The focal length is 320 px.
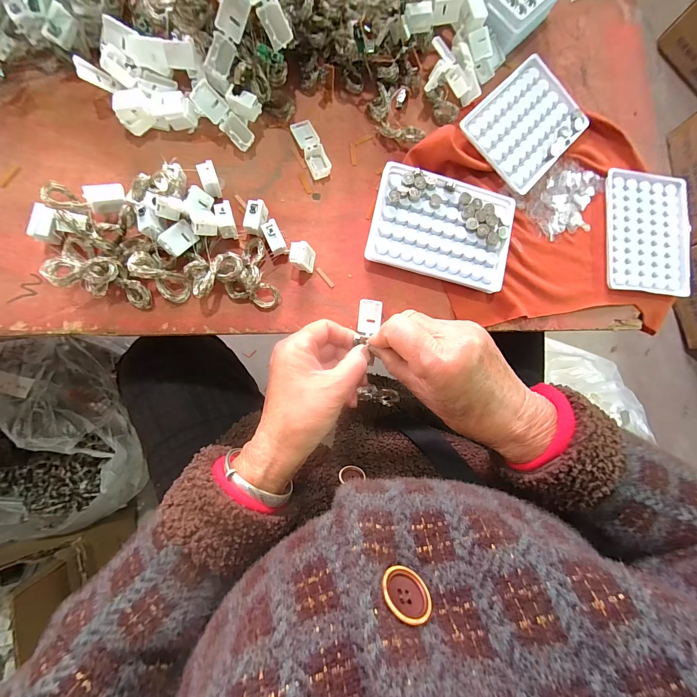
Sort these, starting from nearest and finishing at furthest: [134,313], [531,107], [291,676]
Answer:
[291,676] → [134,313] → [531,107]

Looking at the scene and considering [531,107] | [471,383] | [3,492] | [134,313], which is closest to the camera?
[471,383]

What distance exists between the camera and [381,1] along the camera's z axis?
0.273m

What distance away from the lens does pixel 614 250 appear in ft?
1.107

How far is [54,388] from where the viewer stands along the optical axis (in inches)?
21.10

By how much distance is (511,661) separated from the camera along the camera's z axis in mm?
132

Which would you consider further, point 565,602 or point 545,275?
point 545,275

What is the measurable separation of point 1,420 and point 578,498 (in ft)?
2.519

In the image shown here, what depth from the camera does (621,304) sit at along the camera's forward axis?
33.8 centimetres

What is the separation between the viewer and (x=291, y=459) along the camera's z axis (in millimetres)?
221

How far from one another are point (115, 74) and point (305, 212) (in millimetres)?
191

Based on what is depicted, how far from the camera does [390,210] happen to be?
0.296 metres

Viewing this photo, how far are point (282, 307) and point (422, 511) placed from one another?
194 mm

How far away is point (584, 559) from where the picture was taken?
0.151 metres

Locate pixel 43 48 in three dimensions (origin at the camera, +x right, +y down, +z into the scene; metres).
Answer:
(-0.263, -0.258, 0.278)

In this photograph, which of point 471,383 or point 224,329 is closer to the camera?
point 471,383

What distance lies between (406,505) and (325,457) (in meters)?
0.141

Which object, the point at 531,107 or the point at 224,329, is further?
the point at 531,107

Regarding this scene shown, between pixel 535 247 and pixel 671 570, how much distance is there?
27.6 centimetres

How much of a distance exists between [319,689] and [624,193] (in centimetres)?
47.8

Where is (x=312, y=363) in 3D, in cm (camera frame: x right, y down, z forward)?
(-2.7, 1.2, 24.2)

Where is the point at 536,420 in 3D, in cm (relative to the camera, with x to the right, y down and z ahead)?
(13.3, 5.1, 23.0)

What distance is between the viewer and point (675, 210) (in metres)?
0.346
